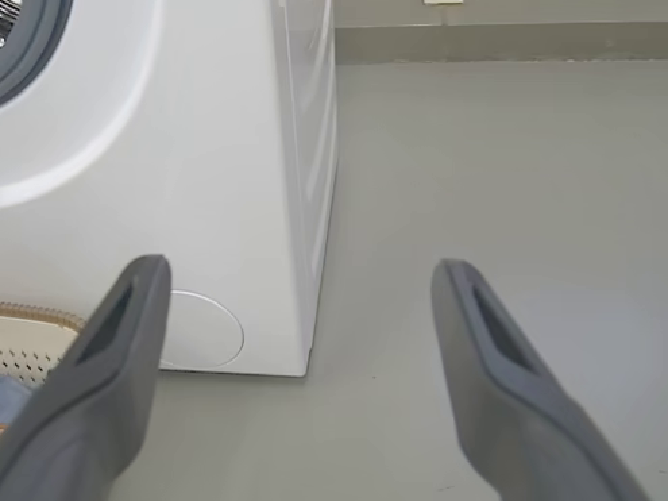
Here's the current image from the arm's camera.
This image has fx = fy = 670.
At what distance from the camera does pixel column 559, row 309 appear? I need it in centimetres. 70.8 cm
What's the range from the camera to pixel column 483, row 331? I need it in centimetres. 9.4 cm
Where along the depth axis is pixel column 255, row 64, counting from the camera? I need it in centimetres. 42.0 cm
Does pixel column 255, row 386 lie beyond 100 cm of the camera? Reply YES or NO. NO
